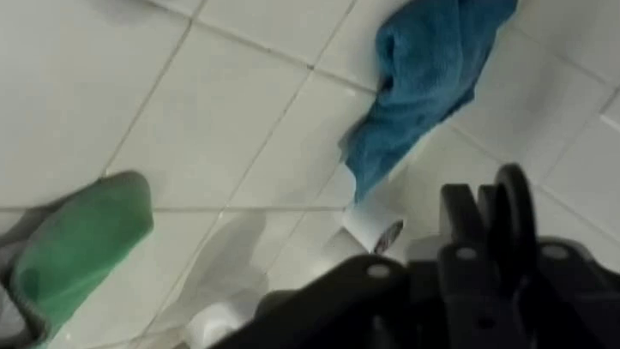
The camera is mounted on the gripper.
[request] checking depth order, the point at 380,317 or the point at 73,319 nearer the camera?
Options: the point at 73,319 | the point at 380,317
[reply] the point at 380,317
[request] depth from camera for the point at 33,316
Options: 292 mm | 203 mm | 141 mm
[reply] 292 mm
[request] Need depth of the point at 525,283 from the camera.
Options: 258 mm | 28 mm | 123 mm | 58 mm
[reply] 123 mm
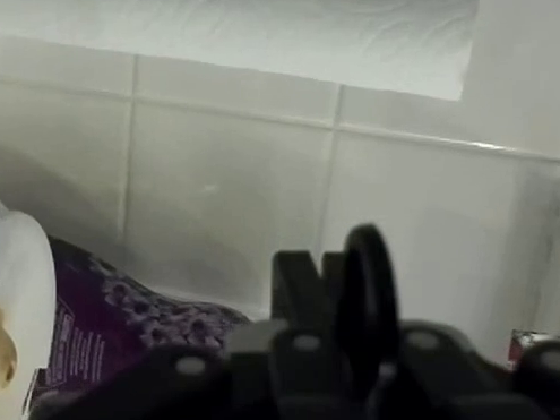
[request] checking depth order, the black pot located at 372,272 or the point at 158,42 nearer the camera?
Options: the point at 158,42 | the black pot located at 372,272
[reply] the black pot located at 372,272
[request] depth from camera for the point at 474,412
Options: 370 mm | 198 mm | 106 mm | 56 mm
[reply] 106 mm
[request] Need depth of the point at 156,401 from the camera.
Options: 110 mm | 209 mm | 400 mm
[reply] 110 mm
